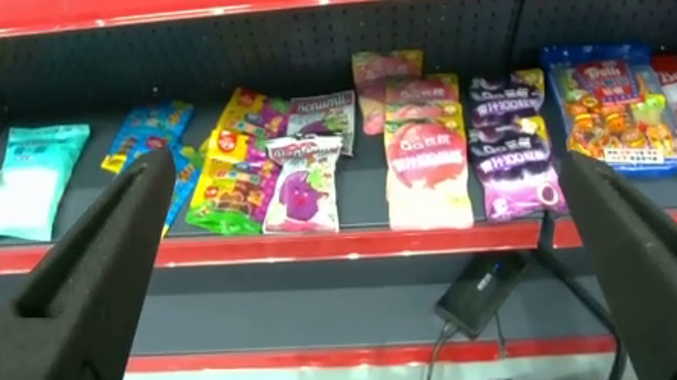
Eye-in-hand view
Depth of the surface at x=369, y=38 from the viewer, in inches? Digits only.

30

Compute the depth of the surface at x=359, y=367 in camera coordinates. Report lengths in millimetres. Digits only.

991

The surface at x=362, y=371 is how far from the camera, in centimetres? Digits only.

99

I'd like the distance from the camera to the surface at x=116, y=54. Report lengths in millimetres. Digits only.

779

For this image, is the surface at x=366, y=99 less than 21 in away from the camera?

no

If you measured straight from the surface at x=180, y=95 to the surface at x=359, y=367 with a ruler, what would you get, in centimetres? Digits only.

61

